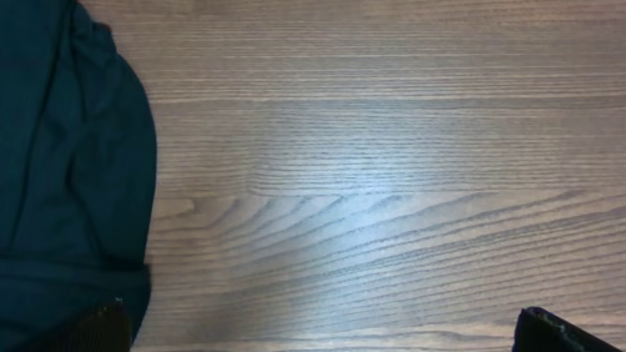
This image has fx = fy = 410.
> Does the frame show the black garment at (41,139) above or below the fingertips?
Above
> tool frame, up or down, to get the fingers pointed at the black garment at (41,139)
Down
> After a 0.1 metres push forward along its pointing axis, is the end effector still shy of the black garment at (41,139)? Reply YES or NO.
YES
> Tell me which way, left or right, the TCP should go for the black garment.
Left
